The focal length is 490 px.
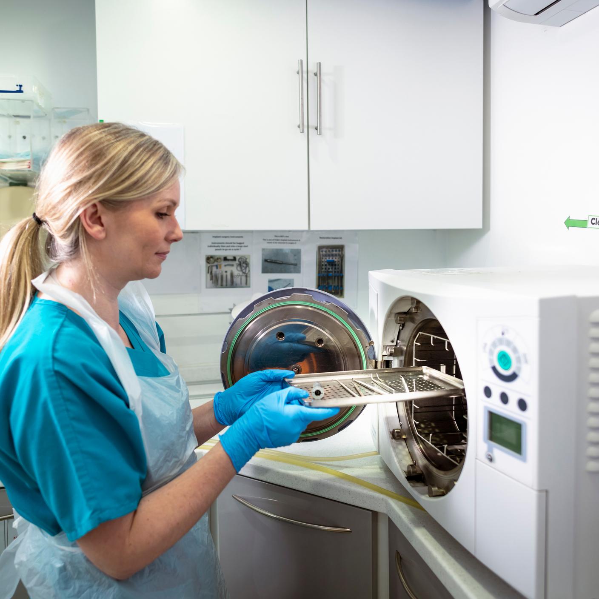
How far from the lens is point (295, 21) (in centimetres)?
145

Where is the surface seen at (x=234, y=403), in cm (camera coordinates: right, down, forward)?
(-15, 24, 111)

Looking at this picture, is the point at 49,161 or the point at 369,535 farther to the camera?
the point at 369,535

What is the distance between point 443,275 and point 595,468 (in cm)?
44

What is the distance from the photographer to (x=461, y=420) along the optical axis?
106cm

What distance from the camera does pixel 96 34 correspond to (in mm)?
1475

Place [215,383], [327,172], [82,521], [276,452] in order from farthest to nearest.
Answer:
[215,383], [327,172], [276,452], [82,521]

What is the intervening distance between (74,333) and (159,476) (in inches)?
11.8

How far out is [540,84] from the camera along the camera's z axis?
1396 mm

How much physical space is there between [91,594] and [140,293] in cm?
59

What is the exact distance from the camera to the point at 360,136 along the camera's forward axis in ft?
5.03

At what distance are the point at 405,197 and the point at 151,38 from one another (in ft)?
2.92

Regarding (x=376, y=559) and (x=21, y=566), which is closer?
(x=21, y=566)

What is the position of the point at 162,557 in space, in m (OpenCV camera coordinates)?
(-0.25, 0.46, 0.88)

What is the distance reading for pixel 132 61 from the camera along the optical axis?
139 centimetres

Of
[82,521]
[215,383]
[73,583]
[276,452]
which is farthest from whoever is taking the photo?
[215,383]

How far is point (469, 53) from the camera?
1.57 m

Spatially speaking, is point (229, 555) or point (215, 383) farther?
point (215, 383)

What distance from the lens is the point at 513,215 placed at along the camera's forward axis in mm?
1559

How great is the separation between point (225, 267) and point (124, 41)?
2.63ft

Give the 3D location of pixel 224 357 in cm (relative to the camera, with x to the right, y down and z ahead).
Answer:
(-18, 14, 119)

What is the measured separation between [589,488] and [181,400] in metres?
0.67

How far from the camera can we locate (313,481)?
3.68 ft
